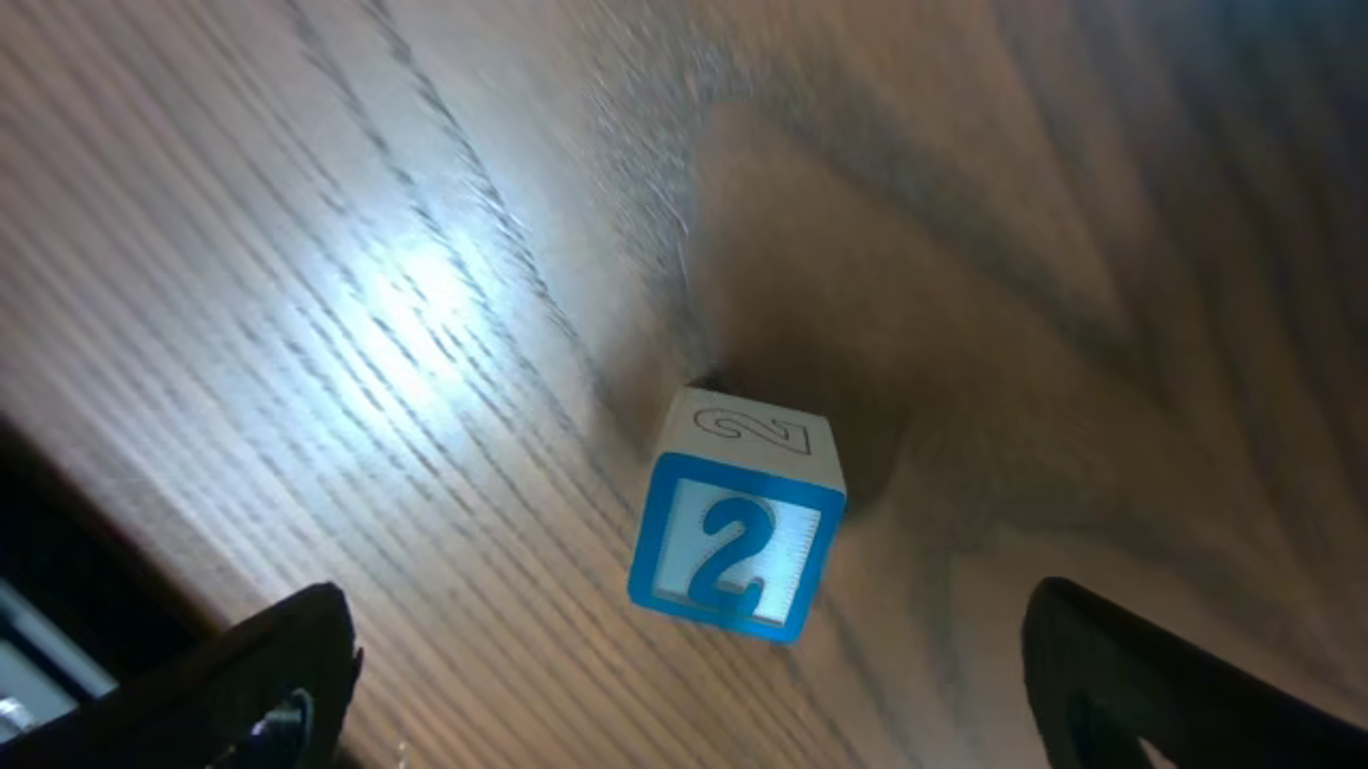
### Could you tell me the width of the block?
about 0.029 metres

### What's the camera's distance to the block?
about 0.104 metres

